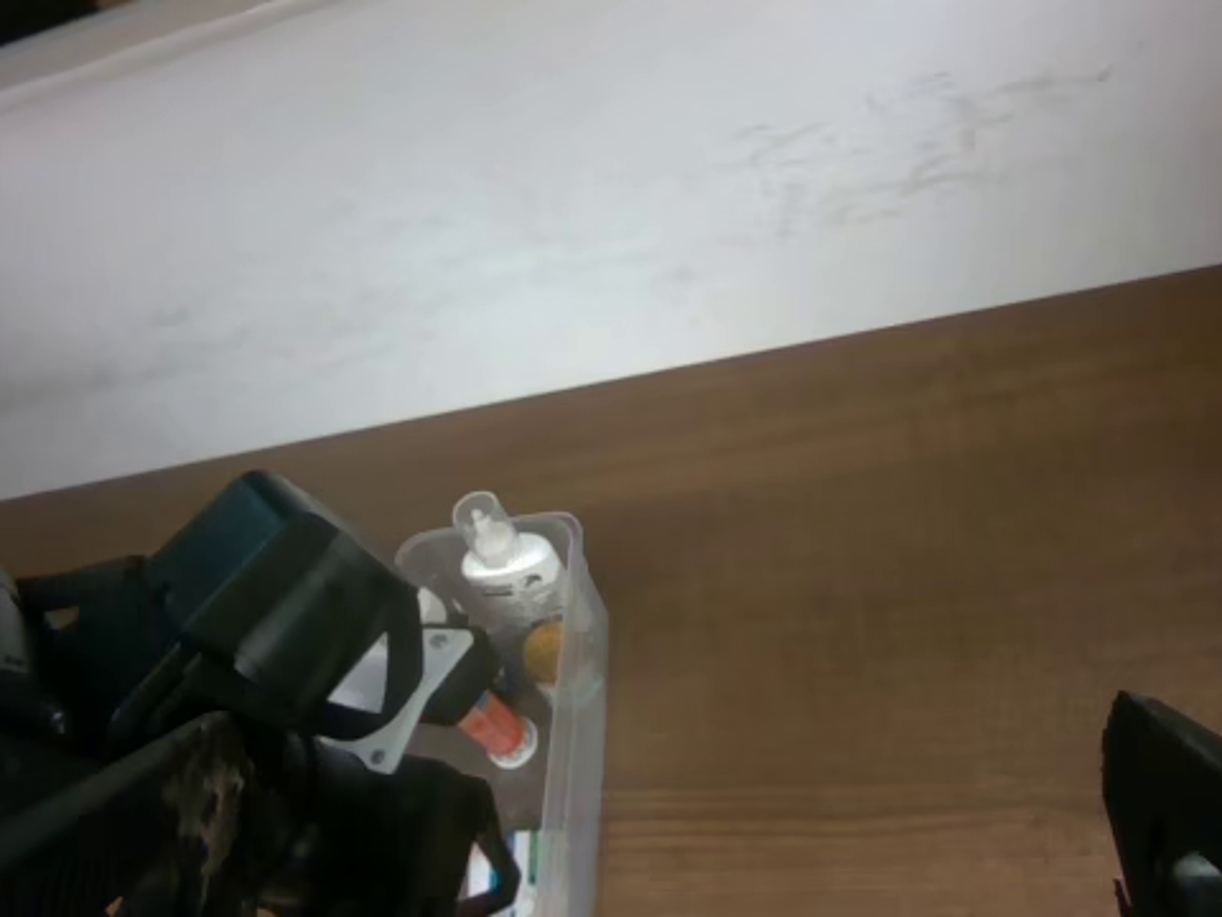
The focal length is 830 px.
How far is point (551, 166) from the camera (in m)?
0.61
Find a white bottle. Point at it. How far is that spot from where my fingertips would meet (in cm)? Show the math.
Where the fingertips would meet: at (640, 759), depth ≈ 9.5 cm
White bottle: at (510, 561), depth ≈ 52.6 cm
Ahead = object depth - fingertip depth = 52.6 - 9.5 = 43.1 cm
Right of the fingertips ≈ -8.3 cm
Down from the fingertips ≈ 3.2 cm
Straight-line distance = √(ahead² + right² + down²) = √(43.1² + (-8.3)² + 3.2²) = 44.0 cm
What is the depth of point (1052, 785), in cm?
44.6
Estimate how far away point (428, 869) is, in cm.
30.0
